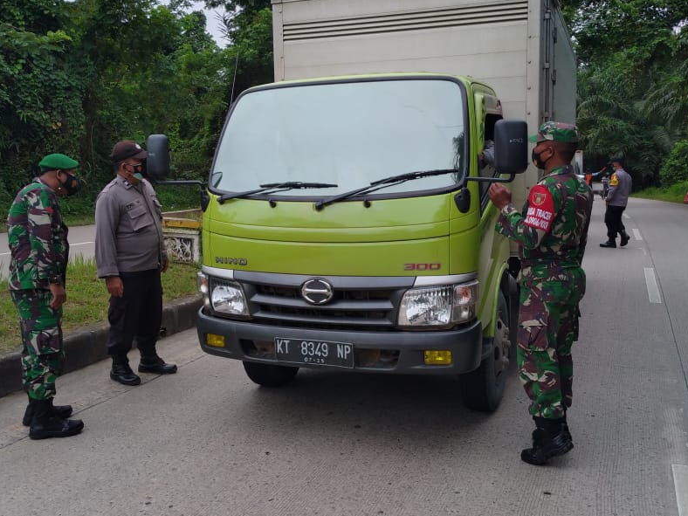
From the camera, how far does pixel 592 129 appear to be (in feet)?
144

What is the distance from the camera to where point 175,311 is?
7.01 m

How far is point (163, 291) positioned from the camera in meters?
7.74

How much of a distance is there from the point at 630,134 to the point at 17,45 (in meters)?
37.6

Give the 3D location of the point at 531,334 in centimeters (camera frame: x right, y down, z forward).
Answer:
(99, 41, 377)

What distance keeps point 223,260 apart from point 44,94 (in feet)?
53.5

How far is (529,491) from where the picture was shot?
140 inches

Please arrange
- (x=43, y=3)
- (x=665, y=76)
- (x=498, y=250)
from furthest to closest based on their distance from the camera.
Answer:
(x=665, y=76) → (x=43, y=3) → (x=498, y=250)

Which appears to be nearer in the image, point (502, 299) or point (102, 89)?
point (502, 299)

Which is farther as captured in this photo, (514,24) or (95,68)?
(95,68)

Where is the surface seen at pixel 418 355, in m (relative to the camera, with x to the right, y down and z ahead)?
(0.40, 0.52, 3.78)

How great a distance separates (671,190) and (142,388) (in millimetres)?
39465

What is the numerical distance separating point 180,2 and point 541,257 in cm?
1941

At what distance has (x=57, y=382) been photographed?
5457 mm

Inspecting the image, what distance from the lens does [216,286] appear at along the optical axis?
4.25 meters

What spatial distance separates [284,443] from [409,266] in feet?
4.31

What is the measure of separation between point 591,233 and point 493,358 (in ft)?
44.7

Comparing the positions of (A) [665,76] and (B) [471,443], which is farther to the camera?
(A) [665,76]

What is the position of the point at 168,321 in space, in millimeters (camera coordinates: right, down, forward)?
(-1721, 621, 6930)

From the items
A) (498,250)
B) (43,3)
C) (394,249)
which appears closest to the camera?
(394,249)

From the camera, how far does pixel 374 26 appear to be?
5.48 metres

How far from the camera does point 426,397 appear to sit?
16.1ft

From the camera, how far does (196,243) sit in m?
9.07
